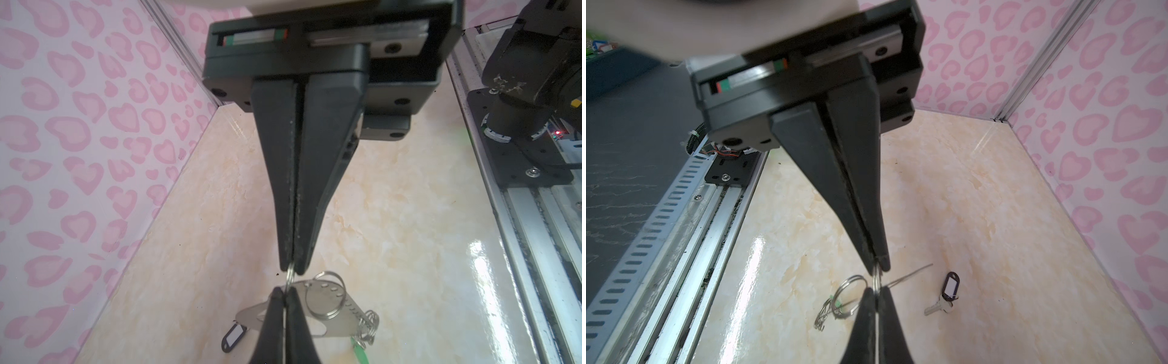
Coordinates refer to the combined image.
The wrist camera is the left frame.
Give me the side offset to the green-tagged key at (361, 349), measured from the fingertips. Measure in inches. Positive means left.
-3.9
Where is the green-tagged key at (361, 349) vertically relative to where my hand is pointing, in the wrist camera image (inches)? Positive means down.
8.0
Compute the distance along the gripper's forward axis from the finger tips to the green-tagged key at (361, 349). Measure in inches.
3.0
